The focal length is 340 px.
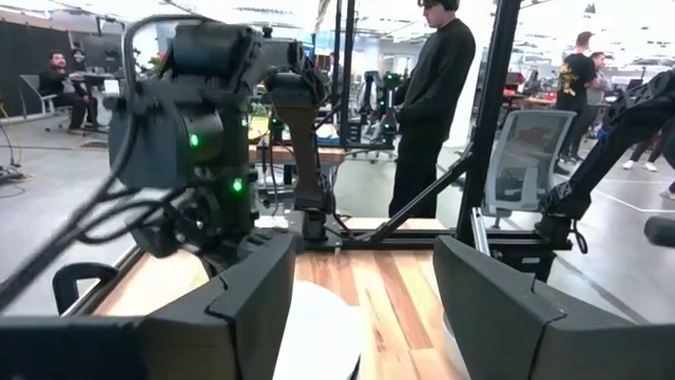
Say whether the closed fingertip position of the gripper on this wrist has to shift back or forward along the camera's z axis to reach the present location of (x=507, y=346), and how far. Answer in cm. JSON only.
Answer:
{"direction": "back", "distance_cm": 4.1}

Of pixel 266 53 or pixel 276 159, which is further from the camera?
pixel 276 159

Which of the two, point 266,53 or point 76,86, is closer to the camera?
point 266,53

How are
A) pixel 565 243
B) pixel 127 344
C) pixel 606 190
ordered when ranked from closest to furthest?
pixel 127 344 < pixel 565 243 < pixel 606 190

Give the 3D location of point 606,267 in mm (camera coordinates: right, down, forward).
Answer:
(2101, 585, 2657)

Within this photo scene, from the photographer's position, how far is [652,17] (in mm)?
4414

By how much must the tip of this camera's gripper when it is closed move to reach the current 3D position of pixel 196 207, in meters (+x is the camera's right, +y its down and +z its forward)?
(-0.142, -0.006, 0.206)

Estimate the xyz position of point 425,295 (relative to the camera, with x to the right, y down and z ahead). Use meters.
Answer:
(0.167, 0.198, 0.664)

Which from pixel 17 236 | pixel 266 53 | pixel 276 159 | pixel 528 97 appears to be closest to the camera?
pixel 266 53

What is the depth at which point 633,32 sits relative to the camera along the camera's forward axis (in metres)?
4.52

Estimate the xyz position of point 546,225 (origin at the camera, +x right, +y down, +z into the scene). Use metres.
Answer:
(0.538, 0.084, 0.882)

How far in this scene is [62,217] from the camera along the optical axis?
2928mm

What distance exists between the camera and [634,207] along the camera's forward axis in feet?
13.13

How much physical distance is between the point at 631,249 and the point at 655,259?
174 mm

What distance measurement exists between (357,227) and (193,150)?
2.173 ft

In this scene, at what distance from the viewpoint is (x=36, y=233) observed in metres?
2.64

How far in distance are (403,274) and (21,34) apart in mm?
6378

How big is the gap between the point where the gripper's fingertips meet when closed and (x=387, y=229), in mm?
721

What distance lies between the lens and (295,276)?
702 mm

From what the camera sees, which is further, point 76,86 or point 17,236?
point 76,86

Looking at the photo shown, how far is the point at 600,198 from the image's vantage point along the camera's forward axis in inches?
167.02

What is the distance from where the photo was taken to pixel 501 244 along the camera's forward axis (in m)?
0.85

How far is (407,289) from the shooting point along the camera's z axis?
0.68 m

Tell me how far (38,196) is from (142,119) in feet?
13.55

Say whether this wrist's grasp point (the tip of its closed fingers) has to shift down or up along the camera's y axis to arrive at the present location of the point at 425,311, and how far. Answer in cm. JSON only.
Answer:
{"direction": "down", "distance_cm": 19.5}

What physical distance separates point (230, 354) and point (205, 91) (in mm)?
273

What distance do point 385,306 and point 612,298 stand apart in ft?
8.05
